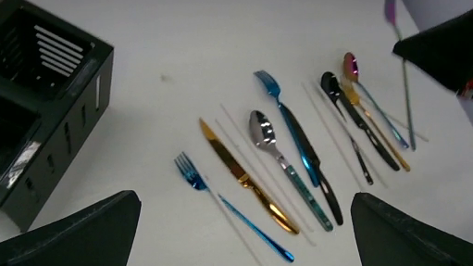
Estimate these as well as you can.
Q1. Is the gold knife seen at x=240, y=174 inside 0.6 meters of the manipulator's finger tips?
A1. Yes

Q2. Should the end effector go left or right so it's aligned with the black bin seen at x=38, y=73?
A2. Pretty sure it's left.

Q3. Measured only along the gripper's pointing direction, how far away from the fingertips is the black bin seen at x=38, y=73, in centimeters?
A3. Around 26.6 centimeters forward.

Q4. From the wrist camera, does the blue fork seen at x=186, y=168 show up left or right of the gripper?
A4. The answer is left.

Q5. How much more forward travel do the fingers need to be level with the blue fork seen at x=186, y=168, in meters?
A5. 0.213 meters from the fingertips.

